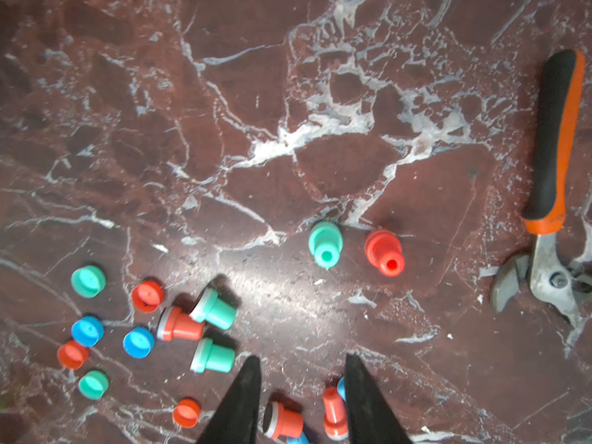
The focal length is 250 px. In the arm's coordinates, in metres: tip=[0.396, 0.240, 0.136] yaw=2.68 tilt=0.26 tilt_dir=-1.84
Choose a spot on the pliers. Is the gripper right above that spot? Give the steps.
Pliers: at (549, 176)
Where the gripper would land: (310, 254)
Offset right in the picture ≈ 0.162 m
Offset up in the picture ≈ 0.063 m
Picture right, in the arm's axes = (cos(yaw), sin(yaw)) = (cos(2.68), sin(2.68)) = (-0.895, 0.445)
Picture up, in the arm's axes = (-sin(yaw), cos(yaw)) = (-0.445, -0.895)
Move = offset right × picture right + offset up × picture up = 0.162 × (-0.895, 0.445) + 0.063 × (-0.445, -0.895) = (-0.173, 0.016) m
New position = tip + move = (0.396, 0.240) + (-0.173, 0.016) = (0.223, 0.256) m
Distance to move = √((-0.173)² + 0.016²) = 0.174 m
Lined up (within 0.02 m)? 0.174 ≥ 0.02, so no
